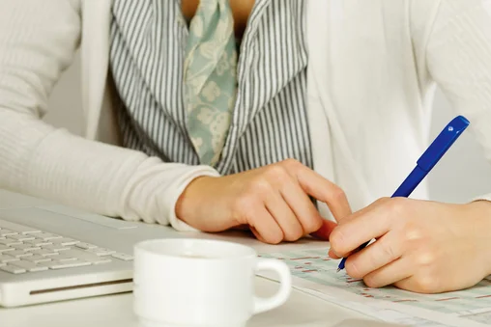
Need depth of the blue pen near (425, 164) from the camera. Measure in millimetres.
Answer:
940 mm
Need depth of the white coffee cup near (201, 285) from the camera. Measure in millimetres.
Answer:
744 mm
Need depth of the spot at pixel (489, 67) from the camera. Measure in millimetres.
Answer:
1237 mm
